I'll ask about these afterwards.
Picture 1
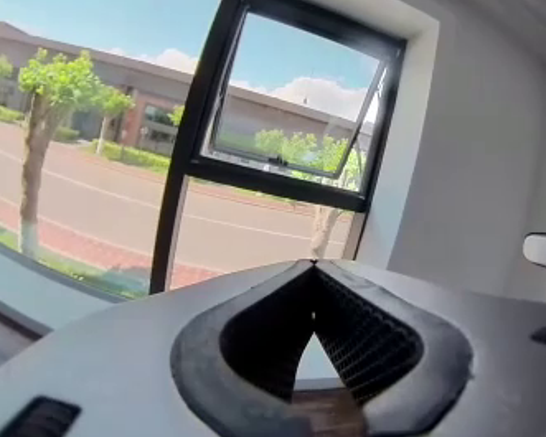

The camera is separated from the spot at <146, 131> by 1062 millimetres.
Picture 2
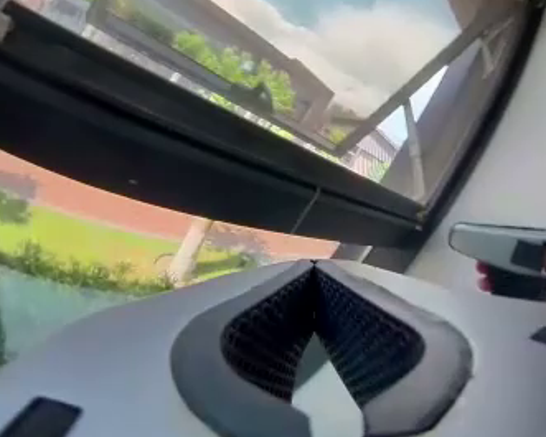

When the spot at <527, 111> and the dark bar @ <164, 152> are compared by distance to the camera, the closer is the dark bar @ <164, 152>.
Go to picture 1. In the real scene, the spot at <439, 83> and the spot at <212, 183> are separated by 1124 millimetres, point to point.
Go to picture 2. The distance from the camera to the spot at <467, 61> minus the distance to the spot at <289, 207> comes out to 127 millimetres.
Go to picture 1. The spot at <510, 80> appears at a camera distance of 806 millimetres.
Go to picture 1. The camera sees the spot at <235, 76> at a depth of 1109 millimetres.
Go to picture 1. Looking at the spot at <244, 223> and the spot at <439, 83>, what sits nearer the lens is the spot at <439, 83>.
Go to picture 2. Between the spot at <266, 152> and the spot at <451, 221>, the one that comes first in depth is the spot at <266, 152>.
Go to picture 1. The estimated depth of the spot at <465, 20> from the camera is 687 millimetres.
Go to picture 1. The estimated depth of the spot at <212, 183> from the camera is 1194 millimetres.
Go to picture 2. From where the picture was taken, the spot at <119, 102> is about 190 millimetres away.
